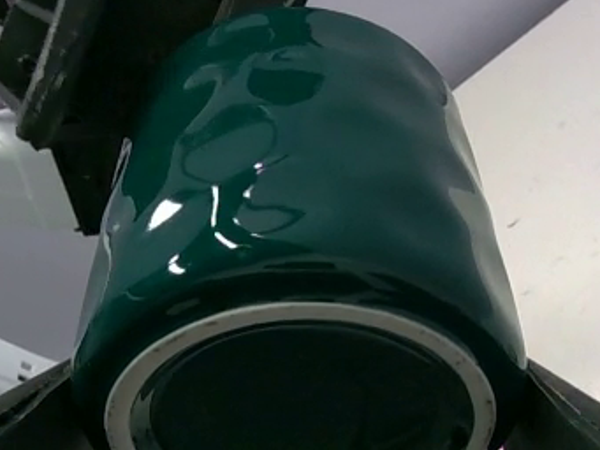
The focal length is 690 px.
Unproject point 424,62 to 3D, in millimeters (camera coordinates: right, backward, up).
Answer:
(30, -166, 38)

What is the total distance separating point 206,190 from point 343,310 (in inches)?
1.22

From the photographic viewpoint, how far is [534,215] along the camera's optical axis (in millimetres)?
608

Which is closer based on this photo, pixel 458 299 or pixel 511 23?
pixel 458 299

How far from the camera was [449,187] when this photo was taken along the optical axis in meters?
0.126

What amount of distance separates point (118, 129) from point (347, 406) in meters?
0.137

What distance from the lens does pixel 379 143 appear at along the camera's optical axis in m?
0.125

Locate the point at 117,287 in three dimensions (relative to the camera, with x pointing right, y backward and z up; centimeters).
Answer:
(-2.9, -10.9, -1.0)

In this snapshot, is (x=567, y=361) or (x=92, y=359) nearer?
(x=92, y=359)

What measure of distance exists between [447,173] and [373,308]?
3.8 centimetres

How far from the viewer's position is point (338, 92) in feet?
0.444

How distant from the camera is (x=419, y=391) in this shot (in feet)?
0.382

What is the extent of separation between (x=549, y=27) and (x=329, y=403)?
75.3 centimetres

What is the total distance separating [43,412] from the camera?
0.113m

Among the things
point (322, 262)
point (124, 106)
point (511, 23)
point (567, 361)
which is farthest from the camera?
point (511, 23)

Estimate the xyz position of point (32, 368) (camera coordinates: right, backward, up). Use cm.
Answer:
(-18.8, -48.6, -10.1)

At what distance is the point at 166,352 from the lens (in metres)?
0.109

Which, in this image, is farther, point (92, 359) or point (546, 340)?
point (546, 340)

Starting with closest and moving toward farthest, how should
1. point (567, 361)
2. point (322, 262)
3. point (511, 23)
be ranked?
point (322, 262), point (567, 361), point (511, 23)

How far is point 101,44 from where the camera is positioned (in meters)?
0.210

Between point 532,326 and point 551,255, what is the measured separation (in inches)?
2.73

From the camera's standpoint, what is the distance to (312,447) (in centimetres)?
12.5
